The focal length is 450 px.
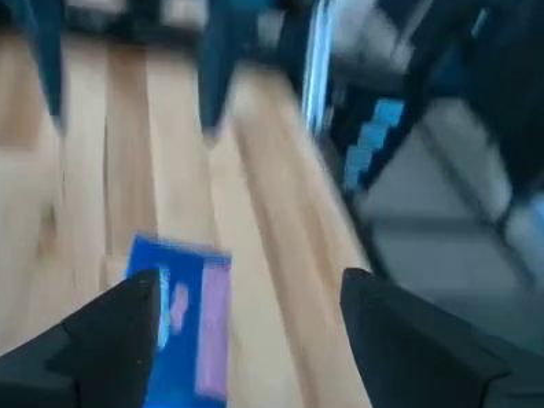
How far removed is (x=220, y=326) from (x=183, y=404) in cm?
3.2

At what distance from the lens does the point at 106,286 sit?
11.55 inches

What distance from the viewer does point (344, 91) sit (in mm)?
626

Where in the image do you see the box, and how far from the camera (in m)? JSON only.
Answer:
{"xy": [182, 322], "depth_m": 0.158}

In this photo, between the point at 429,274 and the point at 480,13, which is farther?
the point at 429,274

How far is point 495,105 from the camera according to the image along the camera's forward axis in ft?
8.602

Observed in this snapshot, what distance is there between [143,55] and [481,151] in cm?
246.9

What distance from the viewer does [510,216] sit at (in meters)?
2.244

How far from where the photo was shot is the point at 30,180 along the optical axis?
1.088ft

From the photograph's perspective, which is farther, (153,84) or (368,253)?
(153,84)

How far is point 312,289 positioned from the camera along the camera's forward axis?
14.16 inches

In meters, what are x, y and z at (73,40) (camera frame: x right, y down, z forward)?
(-0.226, -0.187, 0.486)

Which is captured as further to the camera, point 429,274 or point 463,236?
point 463,236

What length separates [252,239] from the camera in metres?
0.373

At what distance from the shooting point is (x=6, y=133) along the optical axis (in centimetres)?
35.5

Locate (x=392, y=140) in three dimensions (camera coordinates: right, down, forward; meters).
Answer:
(0.180, -0.096, 0.706)

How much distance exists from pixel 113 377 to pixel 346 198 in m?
0.402

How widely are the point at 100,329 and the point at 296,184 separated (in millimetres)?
381
